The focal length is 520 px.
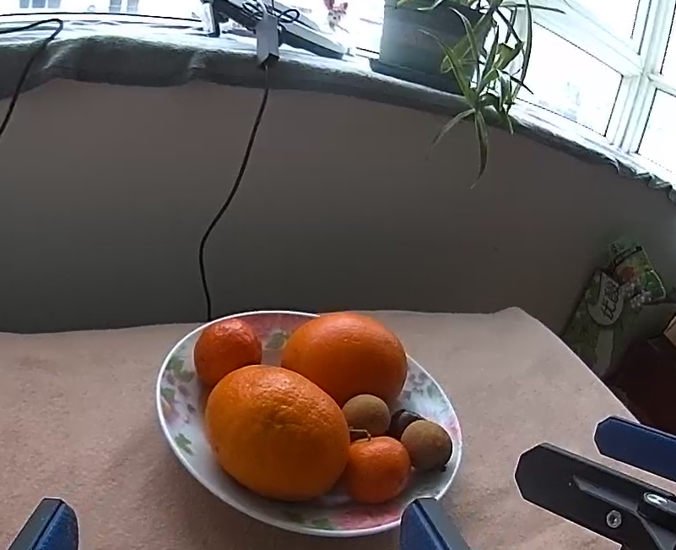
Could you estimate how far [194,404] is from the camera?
274mm

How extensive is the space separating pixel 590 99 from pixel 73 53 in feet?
6.307

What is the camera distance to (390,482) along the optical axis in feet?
0.784

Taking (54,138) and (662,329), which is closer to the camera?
(54,138)

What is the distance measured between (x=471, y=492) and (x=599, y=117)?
199.4cm

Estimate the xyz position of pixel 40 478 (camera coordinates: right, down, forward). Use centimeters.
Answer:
(-15.0, 10.1, 21.7)

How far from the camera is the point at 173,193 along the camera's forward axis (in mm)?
462

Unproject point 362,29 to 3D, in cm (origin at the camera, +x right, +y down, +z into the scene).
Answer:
(8.4, -61.6, 120.0)

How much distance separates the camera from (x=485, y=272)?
72.3 cm

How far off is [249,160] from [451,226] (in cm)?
28.6

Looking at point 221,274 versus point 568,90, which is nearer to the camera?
point 221,274

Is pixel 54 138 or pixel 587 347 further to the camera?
pixel 587 347

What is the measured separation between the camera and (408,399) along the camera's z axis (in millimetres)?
329

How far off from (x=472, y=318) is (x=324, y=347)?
263mm

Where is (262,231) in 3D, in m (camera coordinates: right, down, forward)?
(-0.075, -0.044, 0.526)

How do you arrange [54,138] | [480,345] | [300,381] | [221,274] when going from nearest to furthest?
1. [300,381]
2. [54,138]
3. [480,345]
4. [221,274]

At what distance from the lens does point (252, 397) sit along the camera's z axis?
8.57 inches

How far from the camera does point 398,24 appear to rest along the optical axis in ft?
1.959

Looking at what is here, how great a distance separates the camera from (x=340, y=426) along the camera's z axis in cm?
23.0

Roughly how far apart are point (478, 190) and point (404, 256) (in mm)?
132

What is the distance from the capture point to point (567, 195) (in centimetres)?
73.2

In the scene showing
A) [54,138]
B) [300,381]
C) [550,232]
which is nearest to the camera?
[300,381]

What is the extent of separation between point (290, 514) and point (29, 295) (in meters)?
0.358
